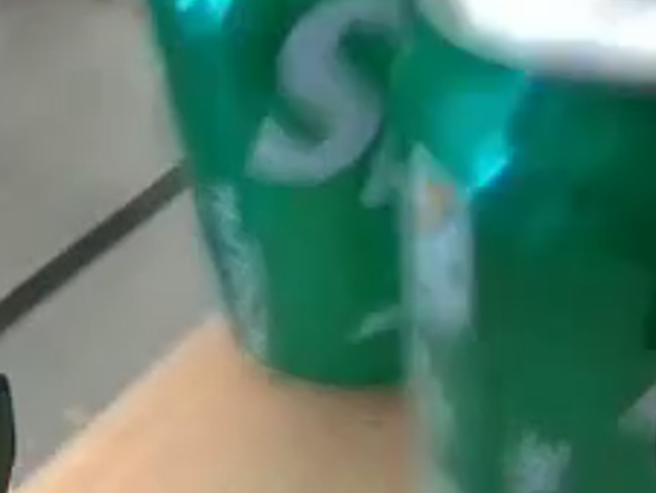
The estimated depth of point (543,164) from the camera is 10.8cm.
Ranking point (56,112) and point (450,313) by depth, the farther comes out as point (56,112).
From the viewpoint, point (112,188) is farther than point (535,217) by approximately 173.0cm.
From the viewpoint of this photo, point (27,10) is 240.4cm away.
